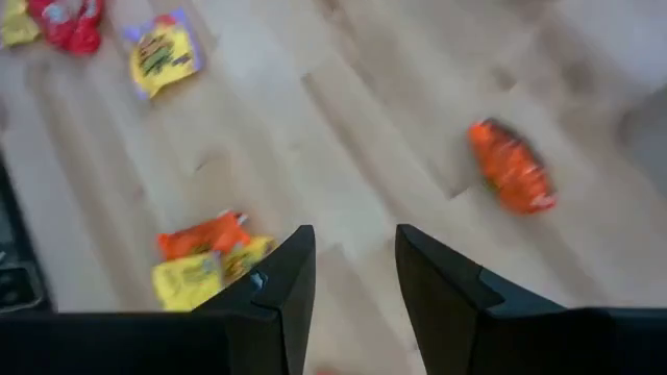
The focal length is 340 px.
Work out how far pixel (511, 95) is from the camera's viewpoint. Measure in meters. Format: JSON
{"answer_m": 0.246}
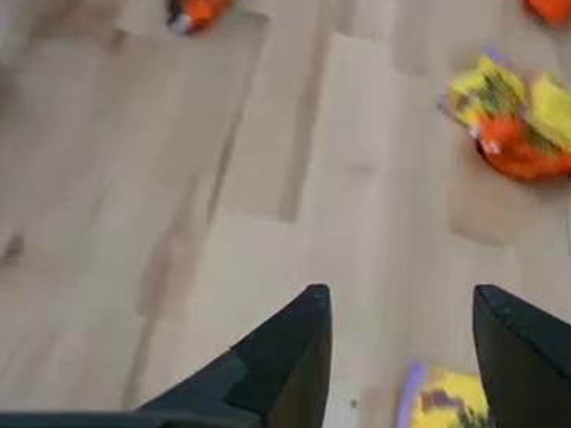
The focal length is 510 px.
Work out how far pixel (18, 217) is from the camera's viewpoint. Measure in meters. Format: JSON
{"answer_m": 0.265}
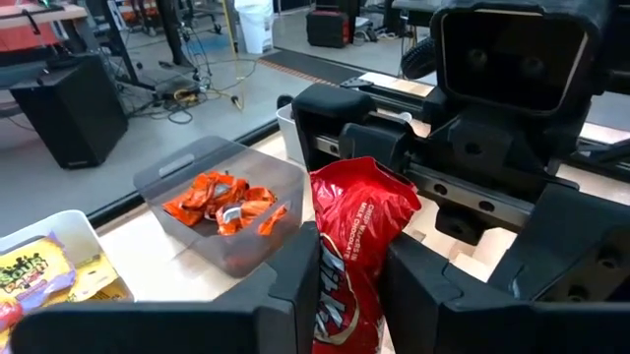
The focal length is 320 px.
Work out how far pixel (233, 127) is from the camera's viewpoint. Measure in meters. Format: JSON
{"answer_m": 2.542}
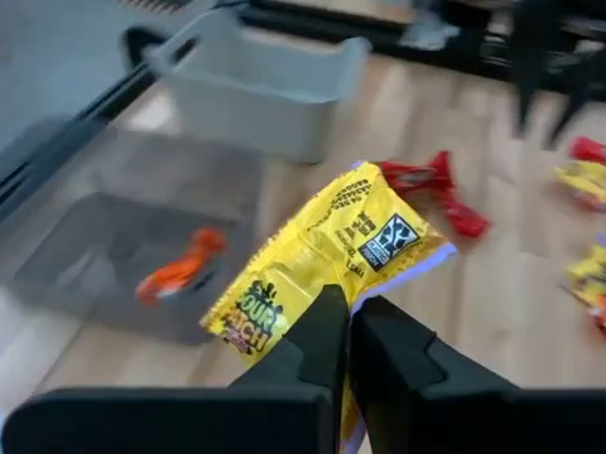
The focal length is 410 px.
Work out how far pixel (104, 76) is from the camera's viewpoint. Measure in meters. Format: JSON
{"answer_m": 2.097}
